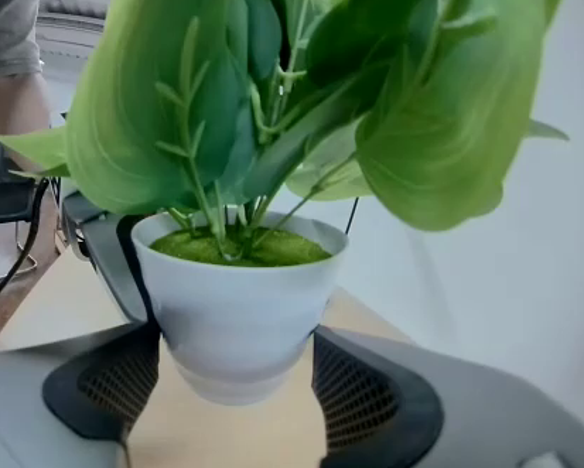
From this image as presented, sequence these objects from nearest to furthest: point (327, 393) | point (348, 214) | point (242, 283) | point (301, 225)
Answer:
point (242, 283) < point (327, 393) < point (301, 225) < point (348, 214)

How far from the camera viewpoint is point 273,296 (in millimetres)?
64

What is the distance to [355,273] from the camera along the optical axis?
884 mm

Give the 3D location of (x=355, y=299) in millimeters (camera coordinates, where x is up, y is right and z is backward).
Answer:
(-252, 254, -840)

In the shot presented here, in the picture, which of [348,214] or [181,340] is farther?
[348,214]

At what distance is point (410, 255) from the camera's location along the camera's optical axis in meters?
0.73

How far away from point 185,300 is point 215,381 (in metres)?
0.04

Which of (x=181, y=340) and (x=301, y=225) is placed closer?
(x=181, y=340)

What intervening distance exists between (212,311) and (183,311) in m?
0.01

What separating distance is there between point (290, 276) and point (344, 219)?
940 millimetres

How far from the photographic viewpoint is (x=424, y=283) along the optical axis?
67.5 cm

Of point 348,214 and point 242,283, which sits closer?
point 242,283

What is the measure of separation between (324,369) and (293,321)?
29 millimetres

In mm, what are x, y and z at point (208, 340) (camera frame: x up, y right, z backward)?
(-37, -27, -66)

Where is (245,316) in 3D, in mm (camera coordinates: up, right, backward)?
(-26, -14, -63)

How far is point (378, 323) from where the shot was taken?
0.70m

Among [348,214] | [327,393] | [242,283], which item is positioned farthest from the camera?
[348,214]

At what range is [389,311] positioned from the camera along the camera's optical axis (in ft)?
2.43

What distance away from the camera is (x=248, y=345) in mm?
69

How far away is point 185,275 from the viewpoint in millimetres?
57

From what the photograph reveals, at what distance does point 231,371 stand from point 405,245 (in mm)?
798

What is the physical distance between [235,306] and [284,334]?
0.03 meters

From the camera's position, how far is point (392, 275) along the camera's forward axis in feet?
2.52
